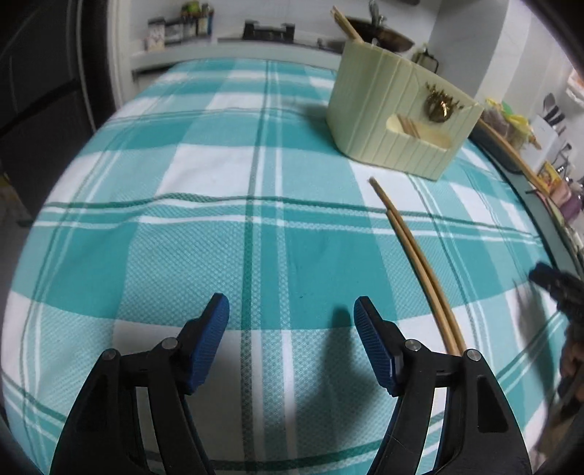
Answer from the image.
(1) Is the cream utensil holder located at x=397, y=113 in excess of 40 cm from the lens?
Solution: nope
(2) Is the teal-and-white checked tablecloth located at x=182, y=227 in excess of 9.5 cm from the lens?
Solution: yep
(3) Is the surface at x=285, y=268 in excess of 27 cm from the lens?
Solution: nope
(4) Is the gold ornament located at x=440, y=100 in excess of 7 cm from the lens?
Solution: yep
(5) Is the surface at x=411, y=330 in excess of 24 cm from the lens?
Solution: nope
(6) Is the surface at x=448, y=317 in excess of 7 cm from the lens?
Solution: yep
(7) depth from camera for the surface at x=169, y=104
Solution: ~25.3 cm
